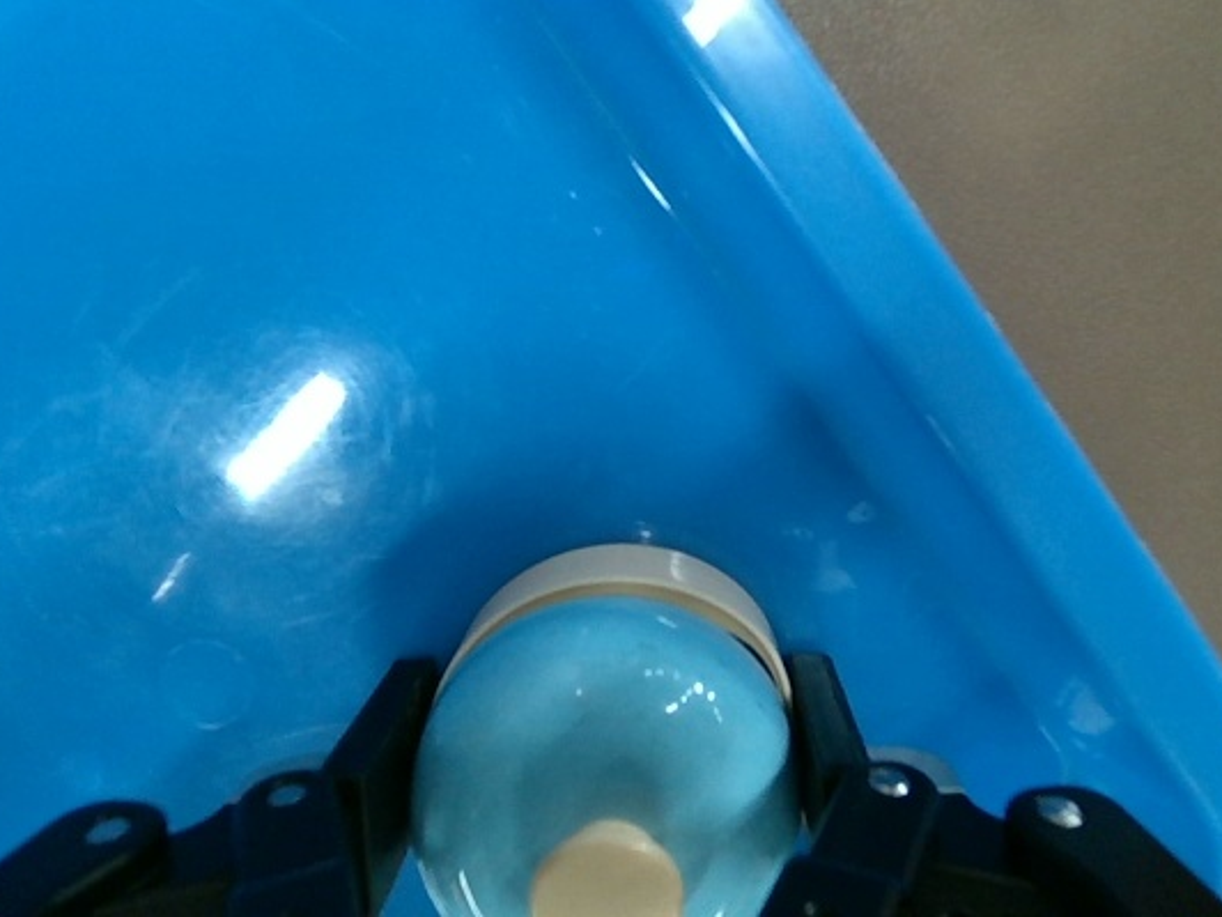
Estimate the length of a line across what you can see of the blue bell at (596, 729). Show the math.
Real size ≈ 4.9 cm
Opposite edges: (426, 729), (791, 729)
Size in the image = 791 - 426 = 365 px
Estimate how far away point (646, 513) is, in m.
0.149
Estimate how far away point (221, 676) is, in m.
0.152
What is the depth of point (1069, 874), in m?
0.094
